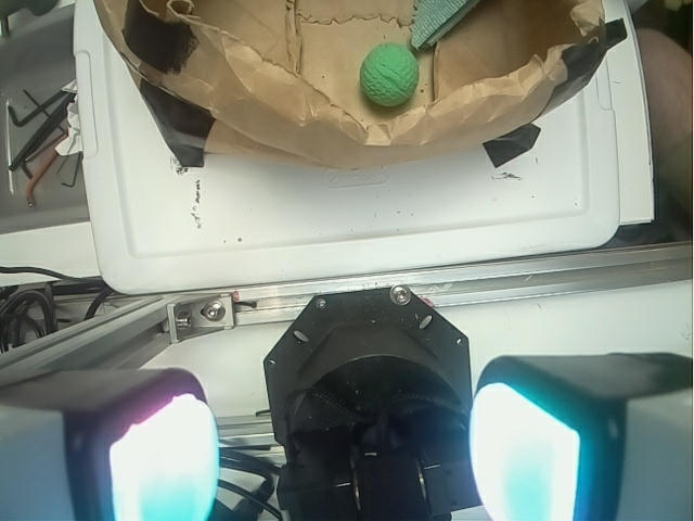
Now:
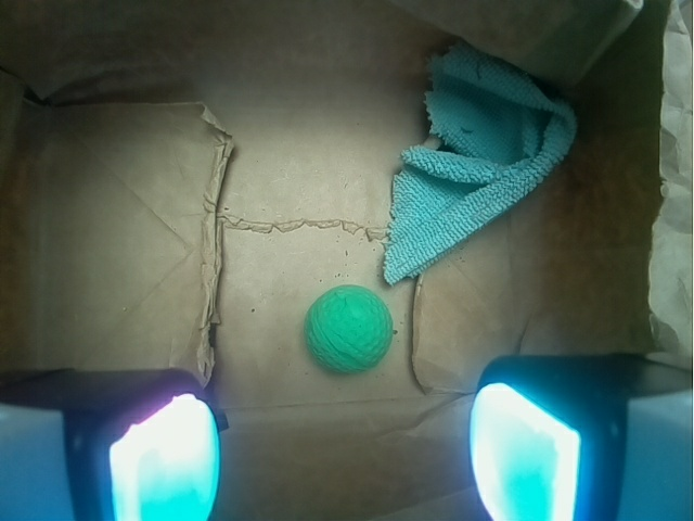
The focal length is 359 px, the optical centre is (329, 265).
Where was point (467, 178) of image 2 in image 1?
out of view
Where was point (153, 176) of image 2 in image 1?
out of view
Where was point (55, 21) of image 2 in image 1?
out of view
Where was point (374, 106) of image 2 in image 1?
out of view
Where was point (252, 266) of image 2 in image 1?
[320, 47]
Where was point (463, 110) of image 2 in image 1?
out of view
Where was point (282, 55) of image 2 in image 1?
out of view
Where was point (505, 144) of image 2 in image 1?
out of view
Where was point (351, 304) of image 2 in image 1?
[390, 49]
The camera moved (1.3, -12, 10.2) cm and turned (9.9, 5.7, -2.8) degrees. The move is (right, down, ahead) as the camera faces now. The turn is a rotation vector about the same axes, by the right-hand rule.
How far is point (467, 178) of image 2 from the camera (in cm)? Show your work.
In image 1: out of view, so can't triangulate
Estimated depth ~ 16.5 cm
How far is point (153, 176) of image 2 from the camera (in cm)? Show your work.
In image 1: out of view, so can't triangulate
Estimated depth ~ 18.3 cm
